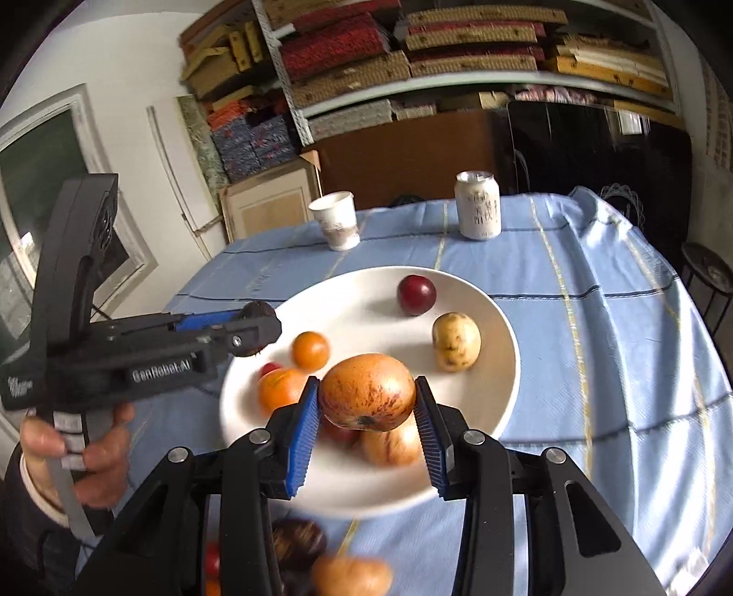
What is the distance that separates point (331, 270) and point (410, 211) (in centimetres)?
20.1

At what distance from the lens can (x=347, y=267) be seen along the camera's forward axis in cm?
41.8

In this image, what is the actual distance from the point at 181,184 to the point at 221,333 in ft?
5.095

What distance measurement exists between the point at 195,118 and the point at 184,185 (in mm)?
430

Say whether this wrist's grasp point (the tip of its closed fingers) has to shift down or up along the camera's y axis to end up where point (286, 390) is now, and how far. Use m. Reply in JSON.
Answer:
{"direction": "down", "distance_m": 0.023}

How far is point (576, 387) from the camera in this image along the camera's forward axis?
0.179 meters

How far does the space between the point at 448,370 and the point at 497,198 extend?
0.264 m

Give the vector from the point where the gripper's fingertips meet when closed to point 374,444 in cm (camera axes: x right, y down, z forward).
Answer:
(0.2, 4.6, 3.4)

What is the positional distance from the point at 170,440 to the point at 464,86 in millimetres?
1429

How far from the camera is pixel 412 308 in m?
0.273

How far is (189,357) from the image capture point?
0.099 meters

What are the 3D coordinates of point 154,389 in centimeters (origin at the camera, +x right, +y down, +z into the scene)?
(-8.5, 3.0, 8.6)

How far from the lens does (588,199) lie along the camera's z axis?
1.176ft

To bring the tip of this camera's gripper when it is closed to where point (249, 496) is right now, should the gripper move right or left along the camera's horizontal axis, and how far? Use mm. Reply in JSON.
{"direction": "left", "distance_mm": 28}

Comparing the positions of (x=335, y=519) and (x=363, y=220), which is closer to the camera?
(x=335, y=519)

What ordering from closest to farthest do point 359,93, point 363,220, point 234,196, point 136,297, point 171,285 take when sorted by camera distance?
point 363,220, point 359,93, point 136,297, point 171,285, point 234,196

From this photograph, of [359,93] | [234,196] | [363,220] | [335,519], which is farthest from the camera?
[234,196]

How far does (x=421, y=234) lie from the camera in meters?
0.437

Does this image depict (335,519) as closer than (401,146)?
Yes

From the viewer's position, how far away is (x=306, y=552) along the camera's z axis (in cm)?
12.7

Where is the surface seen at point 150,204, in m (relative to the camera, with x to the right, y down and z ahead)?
(-1.095, -0.541, 1.024)

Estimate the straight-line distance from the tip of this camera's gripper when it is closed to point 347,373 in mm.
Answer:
24

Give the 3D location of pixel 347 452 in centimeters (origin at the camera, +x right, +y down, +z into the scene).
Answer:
(-1.5, 10.3, 19.0)

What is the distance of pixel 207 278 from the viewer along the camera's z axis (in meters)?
0.541

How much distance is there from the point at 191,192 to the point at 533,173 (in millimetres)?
1660

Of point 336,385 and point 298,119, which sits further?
point 298,119

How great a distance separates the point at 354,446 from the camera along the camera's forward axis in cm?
19.2
